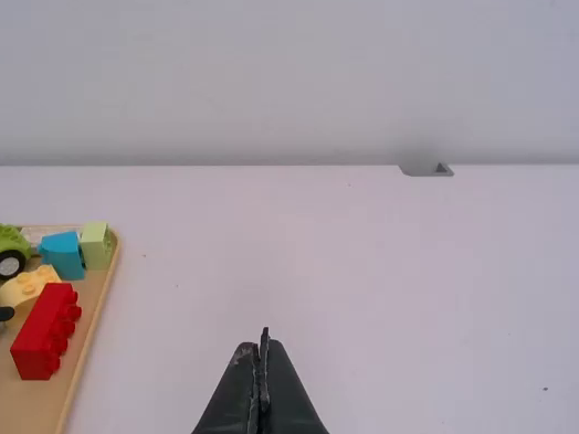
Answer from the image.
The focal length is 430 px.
Q: Is the yellow block at x=23, y=287 out of reach for the gripper fingertips if they can only go 400 mm in a straight line? (yes/no)
A: no
Q: Hey, can you tell whether the gripper is left or right of the tray at x=11, y=426 in this picture?
A: right
Q: Direction in the image for moving the tray at x=11, y=426 to the yellow block at x=23, y=287? Answer up or down.
A: up
